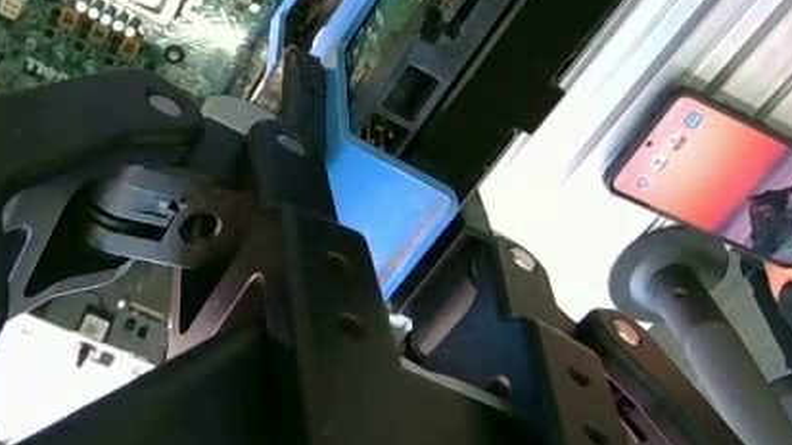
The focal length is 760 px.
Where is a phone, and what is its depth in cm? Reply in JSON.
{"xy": [702, 165], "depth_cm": 47.4}
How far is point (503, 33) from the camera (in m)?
0.127
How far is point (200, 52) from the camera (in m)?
0.438
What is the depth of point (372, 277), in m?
0.091
